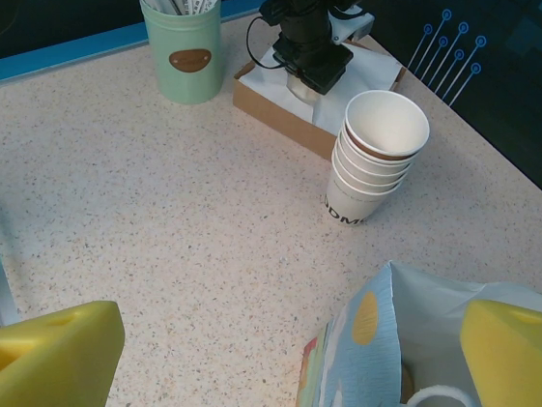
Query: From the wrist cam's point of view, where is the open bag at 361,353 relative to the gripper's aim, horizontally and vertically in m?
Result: That's 0.040 m right and 0.104 m down.
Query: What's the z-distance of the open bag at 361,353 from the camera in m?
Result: 0.206 m or so.
